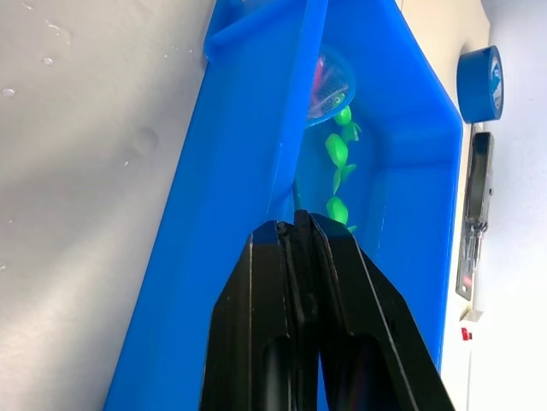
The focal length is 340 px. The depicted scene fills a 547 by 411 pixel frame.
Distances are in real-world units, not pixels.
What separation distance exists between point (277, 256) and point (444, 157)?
0.253 metres

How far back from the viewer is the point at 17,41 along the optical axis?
0.117 metres

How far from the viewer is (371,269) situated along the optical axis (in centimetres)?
6.9

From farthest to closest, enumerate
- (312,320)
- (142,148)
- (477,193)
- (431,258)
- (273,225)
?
(477,193)
(431,258)
(142,148)
(273,225)
(312,320)

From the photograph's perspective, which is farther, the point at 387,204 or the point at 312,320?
the point at 387,204

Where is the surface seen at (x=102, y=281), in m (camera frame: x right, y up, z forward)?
(-0.072, -0.033, 0.140)

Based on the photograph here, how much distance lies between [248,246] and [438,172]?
0.812ft

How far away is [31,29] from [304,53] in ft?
0.331

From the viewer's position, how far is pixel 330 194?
0.821ft

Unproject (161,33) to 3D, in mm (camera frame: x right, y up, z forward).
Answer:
(-53, 82, 160)

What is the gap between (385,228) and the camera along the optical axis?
0.907 ft

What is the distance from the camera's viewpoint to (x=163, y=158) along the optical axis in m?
0.163

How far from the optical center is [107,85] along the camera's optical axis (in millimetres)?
141

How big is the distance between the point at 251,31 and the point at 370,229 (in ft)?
0.601

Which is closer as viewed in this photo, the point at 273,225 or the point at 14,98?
the point at 273,225

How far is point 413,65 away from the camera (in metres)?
0.219

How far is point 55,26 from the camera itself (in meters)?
0.126

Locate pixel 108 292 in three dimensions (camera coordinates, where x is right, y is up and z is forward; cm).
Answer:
(-7.0, -3.8, 14.2)

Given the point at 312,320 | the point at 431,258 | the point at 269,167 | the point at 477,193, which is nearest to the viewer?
the point at 312,320

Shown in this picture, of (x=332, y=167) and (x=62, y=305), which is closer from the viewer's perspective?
(x=62, y=305)

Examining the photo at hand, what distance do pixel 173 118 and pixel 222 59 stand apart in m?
0.040

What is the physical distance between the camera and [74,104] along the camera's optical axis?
131 mm

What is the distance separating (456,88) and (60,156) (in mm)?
573
